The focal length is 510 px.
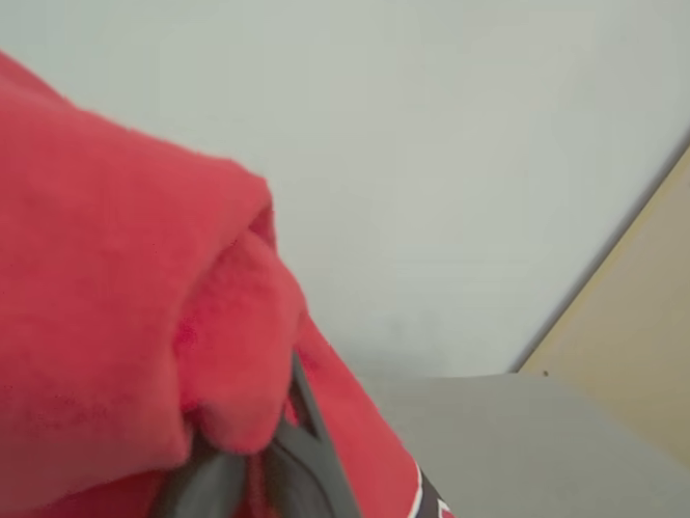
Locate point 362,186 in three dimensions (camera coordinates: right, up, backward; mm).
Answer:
(17, 82, -603)

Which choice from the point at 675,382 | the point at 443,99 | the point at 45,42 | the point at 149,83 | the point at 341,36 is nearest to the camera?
the point at 45,42

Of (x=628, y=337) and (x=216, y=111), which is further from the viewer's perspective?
(x=628, y=337)

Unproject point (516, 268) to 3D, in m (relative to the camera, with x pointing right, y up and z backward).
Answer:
(0.258, -0.017, -0.828)

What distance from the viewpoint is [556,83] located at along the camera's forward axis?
0.689 meters

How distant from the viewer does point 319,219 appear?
0.592m

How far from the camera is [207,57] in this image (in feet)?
1.474

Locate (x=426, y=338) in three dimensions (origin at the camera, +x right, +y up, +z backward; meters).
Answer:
(0.123, -0.124, -0.798)

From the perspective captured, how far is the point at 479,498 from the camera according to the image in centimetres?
41.6

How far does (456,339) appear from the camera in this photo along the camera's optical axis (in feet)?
2.749

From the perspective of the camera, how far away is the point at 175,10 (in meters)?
0.421

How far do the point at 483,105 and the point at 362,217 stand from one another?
18.9 centimetres

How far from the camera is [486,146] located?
678 mm

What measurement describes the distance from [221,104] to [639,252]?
81.8 cm

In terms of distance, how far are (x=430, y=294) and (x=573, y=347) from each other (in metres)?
0.432

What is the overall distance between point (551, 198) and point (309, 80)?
442mm

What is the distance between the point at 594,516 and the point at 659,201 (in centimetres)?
64.1

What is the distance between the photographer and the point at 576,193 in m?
0.816

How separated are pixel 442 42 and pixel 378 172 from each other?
14.5cm

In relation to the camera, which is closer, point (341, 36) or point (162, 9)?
point (162, 9)

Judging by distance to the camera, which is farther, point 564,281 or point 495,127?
point 564,281

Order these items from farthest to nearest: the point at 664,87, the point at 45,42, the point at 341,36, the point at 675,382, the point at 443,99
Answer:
the point at 675,382
the point at 664,87
the point at 443,99
the point at 341,36
the point at 45,42

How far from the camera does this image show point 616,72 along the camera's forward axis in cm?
73.9
